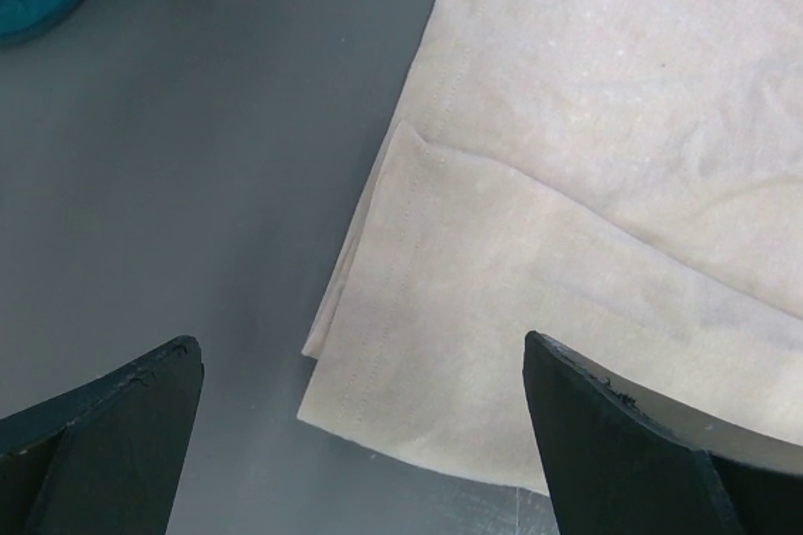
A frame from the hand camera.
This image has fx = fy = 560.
the tan cloth seen at (622, 70) side relative to gripper (left/right): right
the tan cloth seen at (622, 70) forward offset from the fingertips along the gripper's axis: 142 millimetres
